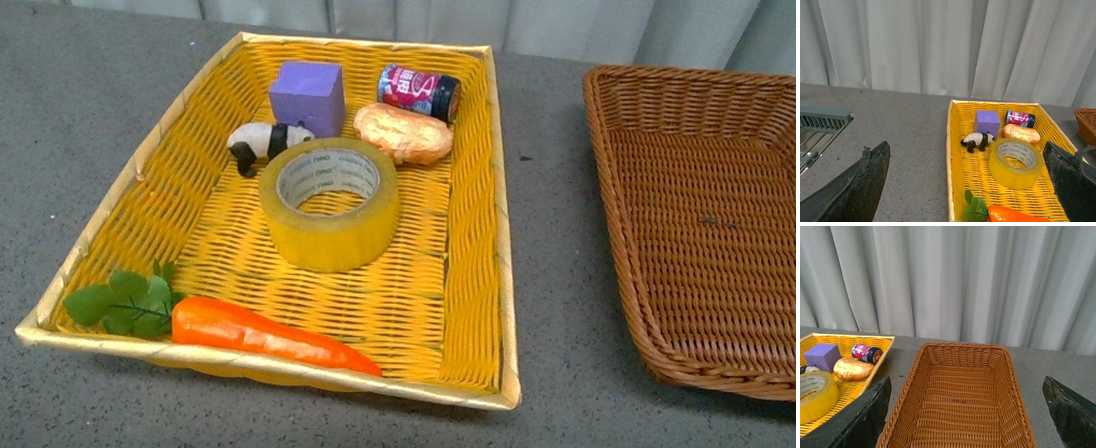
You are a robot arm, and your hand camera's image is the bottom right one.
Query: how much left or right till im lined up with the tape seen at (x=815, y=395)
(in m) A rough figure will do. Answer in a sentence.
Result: That's 0.29 meters left.
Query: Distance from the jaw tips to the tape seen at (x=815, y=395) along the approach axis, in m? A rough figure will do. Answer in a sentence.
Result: That'd be 0.19 meters.
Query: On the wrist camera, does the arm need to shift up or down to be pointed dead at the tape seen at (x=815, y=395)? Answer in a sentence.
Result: Nudge it down.
